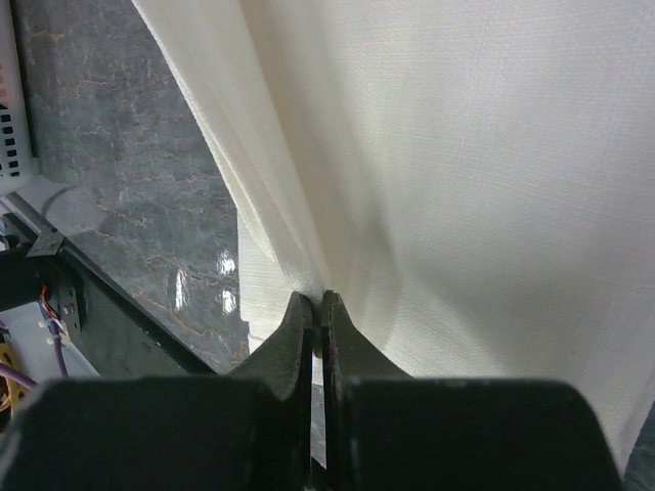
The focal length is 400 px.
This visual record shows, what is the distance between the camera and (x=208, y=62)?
0.591ft

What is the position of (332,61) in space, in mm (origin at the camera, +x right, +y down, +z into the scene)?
(2, -71, 152)

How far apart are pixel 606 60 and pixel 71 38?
1.045ft

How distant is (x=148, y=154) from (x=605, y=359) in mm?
253

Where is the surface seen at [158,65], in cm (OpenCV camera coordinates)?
(-9.3, -10.0, 22.0)

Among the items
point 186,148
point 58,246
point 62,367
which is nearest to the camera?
point 186,148

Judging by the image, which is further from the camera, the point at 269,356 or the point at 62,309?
the point at 62,309

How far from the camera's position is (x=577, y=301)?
119 mm

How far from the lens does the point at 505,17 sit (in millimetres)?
111

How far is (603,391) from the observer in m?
0.121

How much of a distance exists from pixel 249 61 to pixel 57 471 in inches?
7.05

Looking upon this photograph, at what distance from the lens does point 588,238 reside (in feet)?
0.370

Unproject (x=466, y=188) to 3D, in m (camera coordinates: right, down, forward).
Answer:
(0.046, -0.019, 0.132)

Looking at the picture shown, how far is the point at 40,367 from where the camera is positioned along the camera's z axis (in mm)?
607

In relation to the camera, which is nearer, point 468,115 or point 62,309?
point 468,115

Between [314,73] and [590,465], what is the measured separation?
0.519 feet

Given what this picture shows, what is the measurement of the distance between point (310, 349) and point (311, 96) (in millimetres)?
112

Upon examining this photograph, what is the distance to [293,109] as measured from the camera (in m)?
0.174

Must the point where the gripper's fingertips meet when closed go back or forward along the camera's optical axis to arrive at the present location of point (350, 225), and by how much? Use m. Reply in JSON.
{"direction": "forward", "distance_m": 0.020}

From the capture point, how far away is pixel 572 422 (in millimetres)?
32

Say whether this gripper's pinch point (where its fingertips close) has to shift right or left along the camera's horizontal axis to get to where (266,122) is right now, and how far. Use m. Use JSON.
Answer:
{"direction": "left", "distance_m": 0.025}

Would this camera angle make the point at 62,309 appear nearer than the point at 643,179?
No

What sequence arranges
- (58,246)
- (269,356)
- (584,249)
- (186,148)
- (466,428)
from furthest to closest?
(58,246) → (186,148) → (584,249) → (269,356) → (466,428)

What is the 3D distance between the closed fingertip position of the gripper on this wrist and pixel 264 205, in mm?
64

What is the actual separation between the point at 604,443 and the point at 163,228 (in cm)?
26.7

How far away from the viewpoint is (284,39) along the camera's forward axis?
0.542ft

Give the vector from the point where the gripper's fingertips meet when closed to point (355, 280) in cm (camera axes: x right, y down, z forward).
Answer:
(1.5, -0.6, 2.6)
